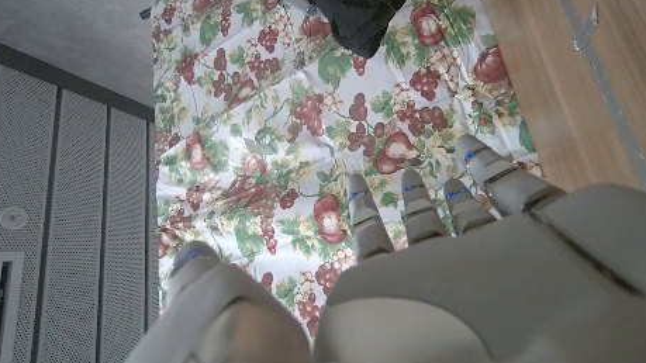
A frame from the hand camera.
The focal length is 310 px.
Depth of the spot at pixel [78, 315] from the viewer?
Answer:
Close to 122.5 centimeters.
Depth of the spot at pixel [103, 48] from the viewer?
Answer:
Close to 131.2 centimeters.
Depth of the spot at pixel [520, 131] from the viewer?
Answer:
Close to 51.7 centimeters.
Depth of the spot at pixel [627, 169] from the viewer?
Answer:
Close to 25.3 centimeters.
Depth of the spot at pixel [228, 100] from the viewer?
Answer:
Close to 81.8 centimeters.
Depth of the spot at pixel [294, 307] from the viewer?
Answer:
Close to 64.3 centimeters.
